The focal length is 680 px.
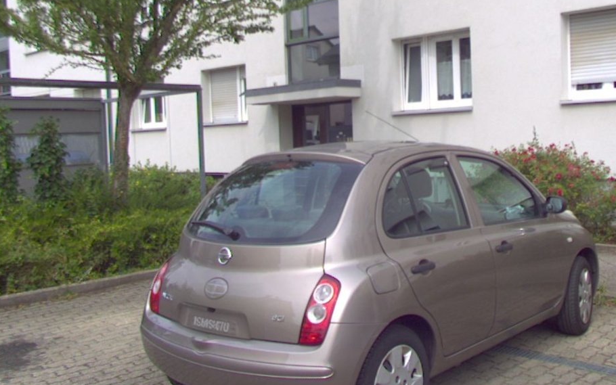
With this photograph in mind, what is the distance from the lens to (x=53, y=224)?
8.28m

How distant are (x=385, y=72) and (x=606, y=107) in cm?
430

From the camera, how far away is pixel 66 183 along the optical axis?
8841mm

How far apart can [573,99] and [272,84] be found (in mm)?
6870

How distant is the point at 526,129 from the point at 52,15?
22.8ft

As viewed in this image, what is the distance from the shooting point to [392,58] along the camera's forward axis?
12.4 metres

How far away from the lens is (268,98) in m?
13.9

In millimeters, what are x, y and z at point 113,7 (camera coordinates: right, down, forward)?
(-2112, -1987, 7574)

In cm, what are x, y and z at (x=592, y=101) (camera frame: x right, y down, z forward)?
(423, -130, 958)

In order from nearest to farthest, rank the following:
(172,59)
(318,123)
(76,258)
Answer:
(76,258), (172,59), (318,123)

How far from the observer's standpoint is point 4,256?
24.2 ft

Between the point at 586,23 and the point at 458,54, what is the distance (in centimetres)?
241

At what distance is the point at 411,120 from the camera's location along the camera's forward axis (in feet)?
39.8

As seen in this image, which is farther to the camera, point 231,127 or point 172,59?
point 231,127

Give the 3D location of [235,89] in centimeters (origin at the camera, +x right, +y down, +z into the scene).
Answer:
(-169, -240, 1627)

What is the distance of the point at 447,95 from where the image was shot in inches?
472

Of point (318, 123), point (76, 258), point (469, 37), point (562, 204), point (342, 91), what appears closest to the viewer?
point (562, 204)

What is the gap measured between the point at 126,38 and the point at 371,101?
5.57m

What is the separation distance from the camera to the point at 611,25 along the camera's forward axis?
9601 mm

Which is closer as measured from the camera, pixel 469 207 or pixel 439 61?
pixel 469 207

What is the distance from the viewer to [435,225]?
3.98 meters

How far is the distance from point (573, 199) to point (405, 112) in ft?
27.0

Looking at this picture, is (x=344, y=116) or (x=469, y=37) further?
(x=344, y=116)
